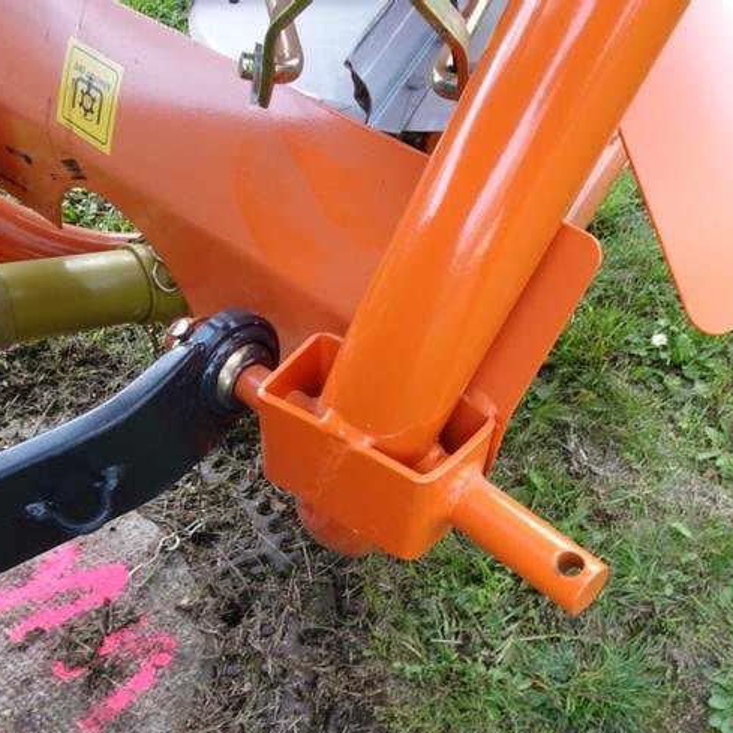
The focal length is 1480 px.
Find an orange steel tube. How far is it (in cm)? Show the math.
Pixel: (529, 546)
Opposite edges: (460, 495), (595, 595)
Apparent size = sqrt((595 - 460)^2 + (595 - 495)^2) = 168 px
True size ≈ 9.6 cm
Depth = focal length * true size / apparent size = 1480 * 9.6 / 168 = 84.6 cm
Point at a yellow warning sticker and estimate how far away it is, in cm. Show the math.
Pixel: (90, 95)
Opposite edges: (83, 44), (98, 149)
Apparent size = sqrt((98 - 83)^2 + (149 - 44)^2) = 106 px
True size ≈ 7.4 cm
Depth = focal length * true size / apparent size = 1480 * 7.4 / 106 = 103.3 cm
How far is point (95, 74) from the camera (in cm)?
103.2
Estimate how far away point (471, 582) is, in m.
1.38
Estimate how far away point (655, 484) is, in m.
1.50
